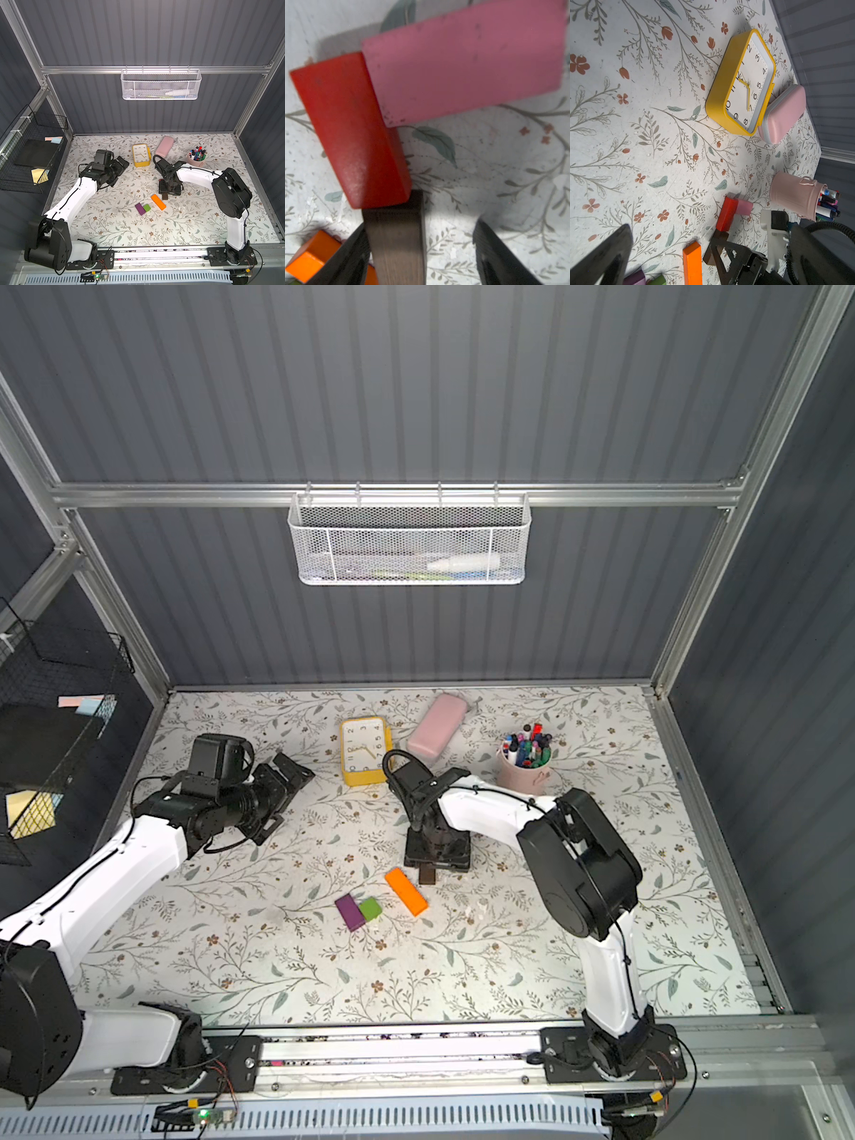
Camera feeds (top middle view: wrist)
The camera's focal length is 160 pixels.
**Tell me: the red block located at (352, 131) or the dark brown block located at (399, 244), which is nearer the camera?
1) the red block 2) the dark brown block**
1

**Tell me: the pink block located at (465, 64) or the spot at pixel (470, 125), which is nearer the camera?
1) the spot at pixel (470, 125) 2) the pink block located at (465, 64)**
2

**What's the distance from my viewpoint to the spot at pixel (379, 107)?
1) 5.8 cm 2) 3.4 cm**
1

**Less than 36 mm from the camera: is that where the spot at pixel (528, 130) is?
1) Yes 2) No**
2

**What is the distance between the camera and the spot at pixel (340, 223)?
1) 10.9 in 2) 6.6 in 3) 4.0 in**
3

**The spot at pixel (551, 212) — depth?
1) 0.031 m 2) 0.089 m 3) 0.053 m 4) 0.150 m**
2

